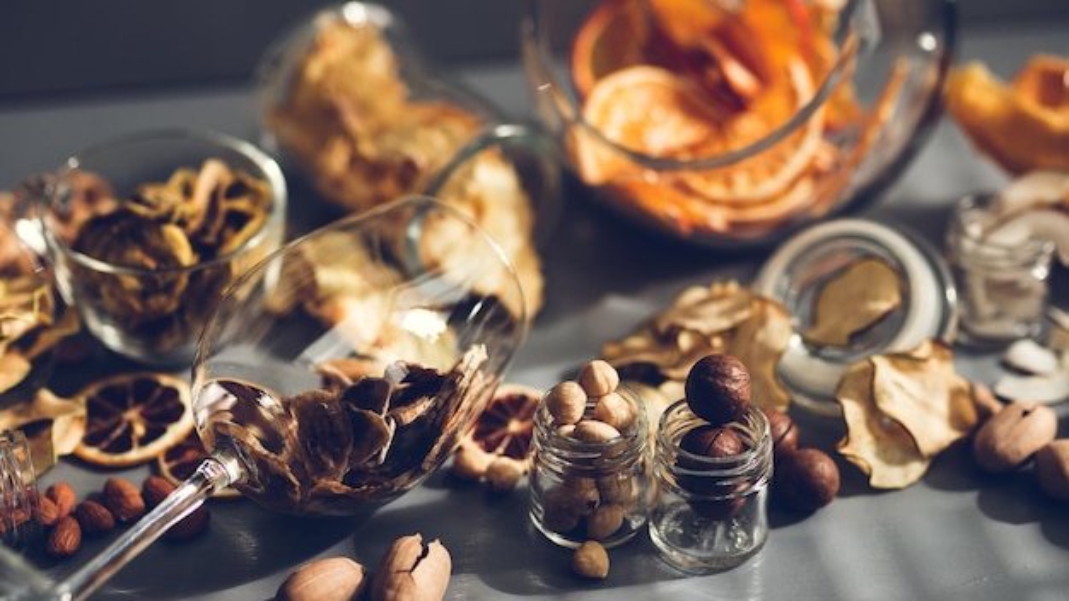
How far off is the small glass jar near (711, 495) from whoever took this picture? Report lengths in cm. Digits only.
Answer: 78.5
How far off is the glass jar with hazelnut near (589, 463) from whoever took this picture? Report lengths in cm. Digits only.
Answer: 78.6
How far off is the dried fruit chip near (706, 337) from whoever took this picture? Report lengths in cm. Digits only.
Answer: 86.2
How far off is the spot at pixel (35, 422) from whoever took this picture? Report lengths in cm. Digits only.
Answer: 85.3
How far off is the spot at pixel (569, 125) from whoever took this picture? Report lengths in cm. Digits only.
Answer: 91.8
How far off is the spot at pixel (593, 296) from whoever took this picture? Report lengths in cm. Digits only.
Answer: 92.5
